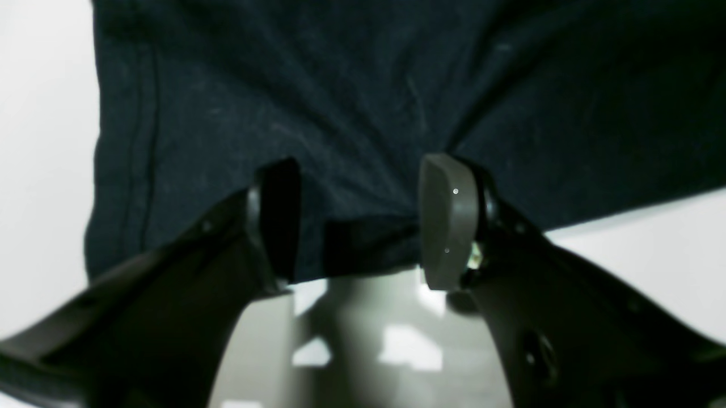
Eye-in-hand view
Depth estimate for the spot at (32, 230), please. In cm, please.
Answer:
14.5 centimeters.
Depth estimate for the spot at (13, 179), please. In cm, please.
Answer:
14.7 centimeters.
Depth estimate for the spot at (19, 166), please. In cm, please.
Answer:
14.8 centimeters.
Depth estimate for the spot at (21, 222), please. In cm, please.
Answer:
14.6 centimeters.
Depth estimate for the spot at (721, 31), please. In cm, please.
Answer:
11.5 centimeters.
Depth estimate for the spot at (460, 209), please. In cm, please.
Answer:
7.5 centimeters.
